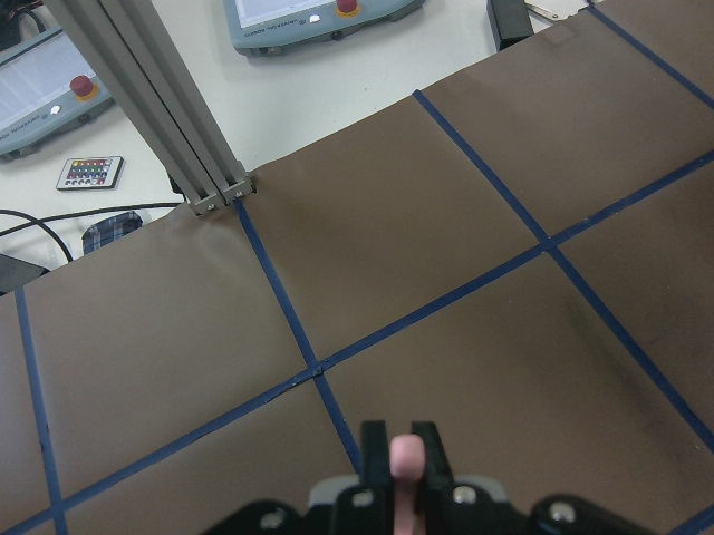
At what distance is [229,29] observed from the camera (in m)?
0.756

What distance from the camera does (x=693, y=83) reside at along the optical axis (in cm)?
54.1

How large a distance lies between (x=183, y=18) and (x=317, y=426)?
719mm

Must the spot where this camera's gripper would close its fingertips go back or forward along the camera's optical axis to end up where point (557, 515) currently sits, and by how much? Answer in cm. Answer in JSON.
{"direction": "back", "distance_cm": 5.6}

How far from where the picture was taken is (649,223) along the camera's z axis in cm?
47.4

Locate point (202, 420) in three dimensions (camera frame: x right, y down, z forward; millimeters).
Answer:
(-135, 132, 448)

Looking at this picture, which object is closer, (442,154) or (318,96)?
(442,154)

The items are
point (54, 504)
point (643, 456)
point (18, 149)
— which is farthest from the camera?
point (18, 149)

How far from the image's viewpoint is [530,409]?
41.4 cm

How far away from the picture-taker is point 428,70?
70.9 centimetres

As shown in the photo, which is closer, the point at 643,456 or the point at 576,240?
the point at 643,456

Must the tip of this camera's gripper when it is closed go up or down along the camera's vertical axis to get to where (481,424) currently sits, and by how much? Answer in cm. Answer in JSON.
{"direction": "down", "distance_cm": 6.8}

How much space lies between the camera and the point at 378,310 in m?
0.473

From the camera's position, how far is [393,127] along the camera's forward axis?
57.1 cm

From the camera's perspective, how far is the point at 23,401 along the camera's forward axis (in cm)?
48.2

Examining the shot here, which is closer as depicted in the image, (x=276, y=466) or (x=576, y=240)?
(x=276, y=466)

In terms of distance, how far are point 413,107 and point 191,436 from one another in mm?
406

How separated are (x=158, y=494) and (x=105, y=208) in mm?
392

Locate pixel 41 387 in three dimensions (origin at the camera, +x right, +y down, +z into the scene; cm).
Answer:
(-29.9, 11.3, 48.6)

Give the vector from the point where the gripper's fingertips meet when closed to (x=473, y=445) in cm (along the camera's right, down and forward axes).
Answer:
(7.8, 8.2, 24.8)

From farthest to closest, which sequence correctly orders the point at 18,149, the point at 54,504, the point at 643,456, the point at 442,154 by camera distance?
the point at 18,149, the point at 442,154, the point at 54,504, the point at 643,456

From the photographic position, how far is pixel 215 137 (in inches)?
18.68

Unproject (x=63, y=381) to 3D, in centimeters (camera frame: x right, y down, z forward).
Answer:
(-27.8, 10.7, 48.5)

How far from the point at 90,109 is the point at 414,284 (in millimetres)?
558

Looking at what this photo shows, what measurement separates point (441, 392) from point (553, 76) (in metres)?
0.375

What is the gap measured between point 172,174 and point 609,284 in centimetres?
40.7

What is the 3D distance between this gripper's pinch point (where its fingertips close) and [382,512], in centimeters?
5.3
